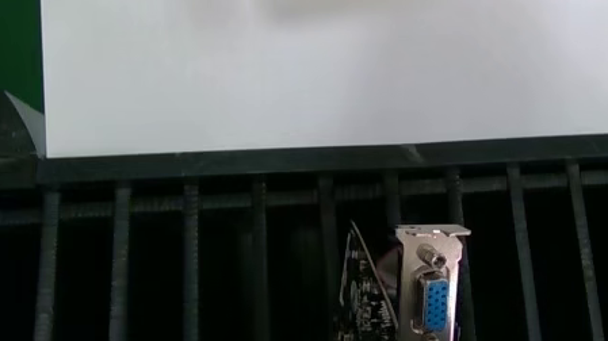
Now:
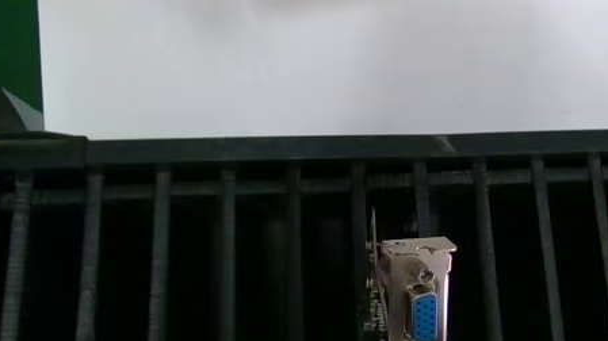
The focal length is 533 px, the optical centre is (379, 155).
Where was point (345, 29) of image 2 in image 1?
[354, 38]
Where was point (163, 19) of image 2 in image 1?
[169, 27]
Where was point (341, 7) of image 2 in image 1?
[350, 16]
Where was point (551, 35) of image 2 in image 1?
[564, 46]
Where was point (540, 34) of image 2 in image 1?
[553, 45]
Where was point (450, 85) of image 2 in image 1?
[459, 97]
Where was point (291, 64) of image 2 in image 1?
[298, 73]
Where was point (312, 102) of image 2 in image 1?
[318, 112]
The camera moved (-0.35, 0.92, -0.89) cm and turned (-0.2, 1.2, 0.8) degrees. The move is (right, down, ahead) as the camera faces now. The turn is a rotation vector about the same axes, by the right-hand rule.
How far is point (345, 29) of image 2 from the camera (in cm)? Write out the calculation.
Match in image 1: (354, 38)
Lens distortion: small
With the camera's turn undone = (354, 38) rotated by (0.2, -1.2, -0.8) degrees = (341, 36)
Shift in y = 36 - 29 = 7 px, too small to triangulate
Estimated depth ≈ 50.2 cm
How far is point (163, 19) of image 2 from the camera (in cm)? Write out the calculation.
Match in image 1: (169, 27)
Lens distortion: small
With the camera's turn undone = (169, 27) rotated by (0.2, -1.2, -0.8) degrees = (154, 27)
Shift in x = 154 - 163 = -9 px, too small to triangulate
Estimated depth ≈ 48.5 cm
